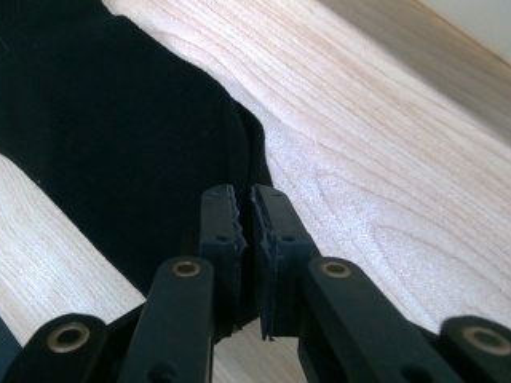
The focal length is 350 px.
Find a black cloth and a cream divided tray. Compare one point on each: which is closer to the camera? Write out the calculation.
Black cloth: at (122, 128), depth ≈ 14.4 cm
Cream divided tray: at (507, 24), depth ≈ 11.6 cm
Depths: 11.6 < 14.4
Answer: cream divided tray
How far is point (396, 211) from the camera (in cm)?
12.9
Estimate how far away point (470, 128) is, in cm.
12.9
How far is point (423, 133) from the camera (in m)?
0.132
